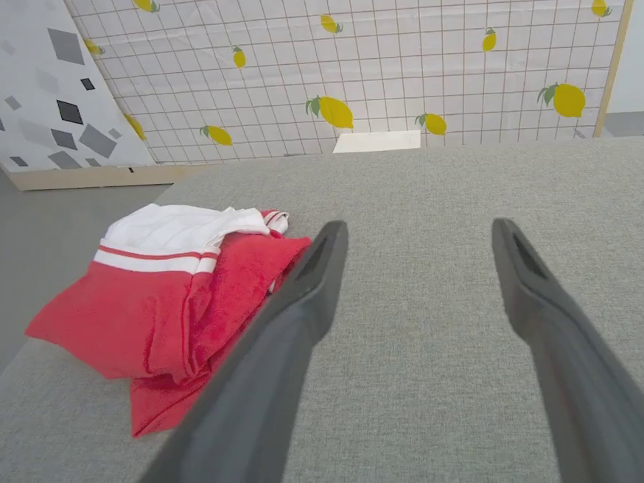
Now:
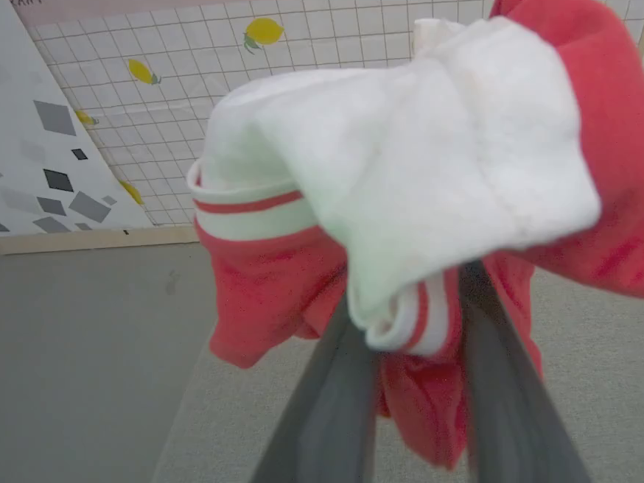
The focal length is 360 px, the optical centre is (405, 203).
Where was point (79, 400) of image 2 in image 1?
hidden
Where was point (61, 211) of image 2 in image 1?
[72, 145]
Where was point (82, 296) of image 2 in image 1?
[85, 225]
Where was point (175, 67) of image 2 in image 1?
out of view
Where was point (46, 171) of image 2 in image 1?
[59, 103]
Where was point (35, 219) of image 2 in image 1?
[50, 154]
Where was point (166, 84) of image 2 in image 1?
[164, 12]
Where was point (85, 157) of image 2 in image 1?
[92, 87]
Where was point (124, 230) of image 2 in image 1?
[130, 168]
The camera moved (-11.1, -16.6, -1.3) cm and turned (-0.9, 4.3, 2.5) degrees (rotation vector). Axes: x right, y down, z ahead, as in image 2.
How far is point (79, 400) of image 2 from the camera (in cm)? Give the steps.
In image 1: hidden, so can't triangulate
Estimated depth: about 74.1 cm
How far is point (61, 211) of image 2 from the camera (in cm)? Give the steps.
In image 1: (72, 145)
Lens distortion: too large to triangulate
Estimated depth: about 97.1 cm
